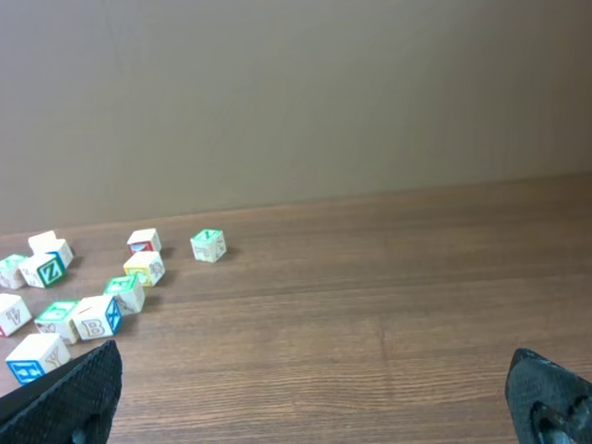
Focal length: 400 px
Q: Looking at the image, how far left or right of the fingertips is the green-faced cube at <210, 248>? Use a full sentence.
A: The arm's lateral step to align the jaws with the green-faced cube at <210, 248> is 12.9 cm to the left.
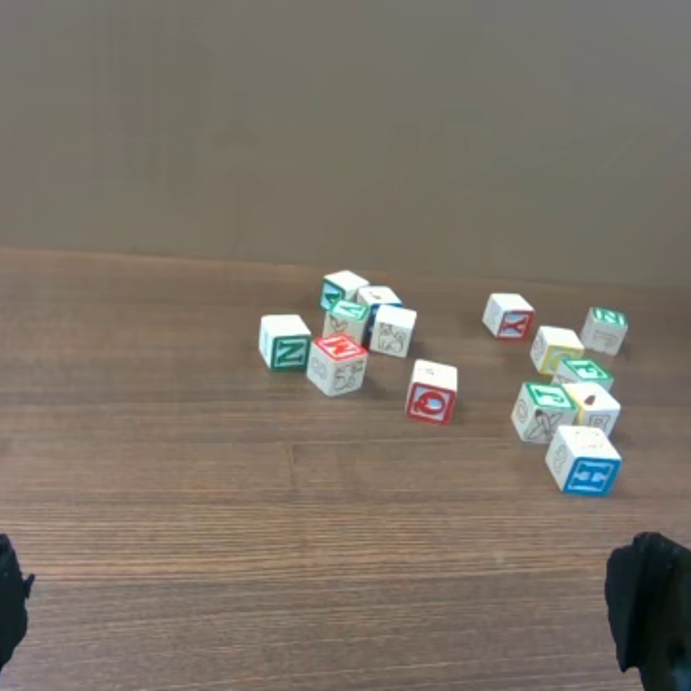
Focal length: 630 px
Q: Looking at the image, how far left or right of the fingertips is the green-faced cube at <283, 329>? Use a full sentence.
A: The arm's lateral step to align the jaws with the green-faced cube at <283, 329> is 3.1 cm to the left.
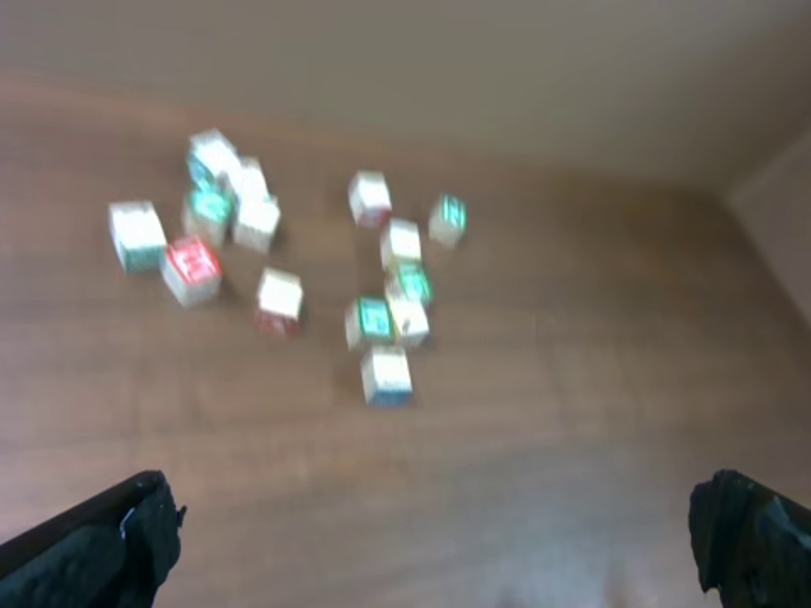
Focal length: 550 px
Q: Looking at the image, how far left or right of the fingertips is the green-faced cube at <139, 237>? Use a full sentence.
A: The arm's lateral step to align the jaws with the green-faced cube at <139, 237> is 22.4 cm to the left.
